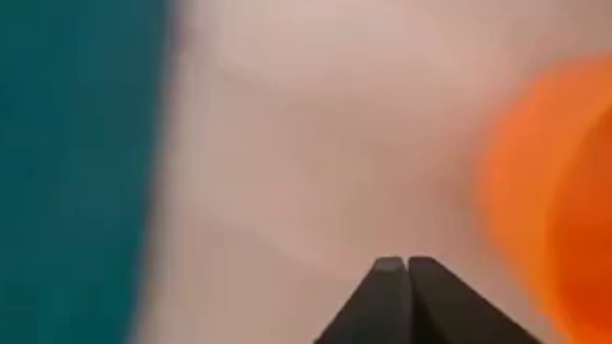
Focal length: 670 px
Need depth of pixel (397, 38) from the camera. 222 mm
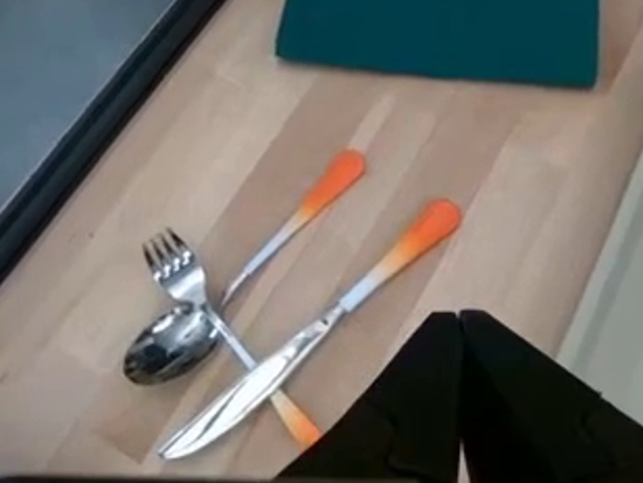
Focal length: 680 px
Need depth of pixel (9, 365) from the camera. 428 mm
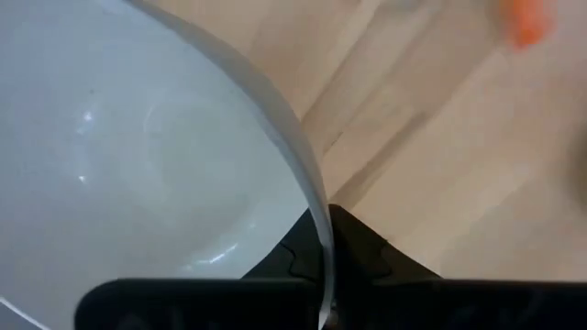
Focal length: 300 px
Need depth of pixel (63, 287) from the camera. 140 mm
